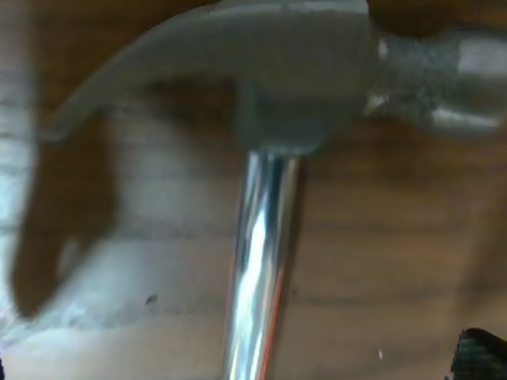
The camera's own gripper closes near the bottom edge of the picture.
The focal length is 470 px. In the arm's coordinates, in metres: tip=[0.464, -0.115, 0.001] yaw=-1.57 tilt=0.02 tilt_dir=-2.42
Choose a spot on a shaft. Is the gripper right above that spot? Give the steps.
Shaft: at (254, 312)
Where the gripper would land: (220, 332)
Offset right in the image ≈ 0.007 m
Offset up in the image ≈ 0.007 m
Image right, in the arm's axes = (cos(yaw), sin(yaw)) = (cos(-1.57), sin(-1.57)) = (0.001, -1.000)
Image up, in the arm's axes = (-sin(yaw), cos(yaw)) = (1.000, 0.001)
Move = offset right × image right + offset up × image up = 0.007 × (0.001, -1.000) + 0.007 × (1.000, 0.001) = (0.007, -0.007) m
New position = tip + move = (0.464, -0.115) + (0.007, -0.007) = (0.471, -0.122) m
Length of the move = √(0.007² + (-0.007)²) = 0.010 m
Lined up (within 0.02 m)? 0.010 < 0.02, so yes
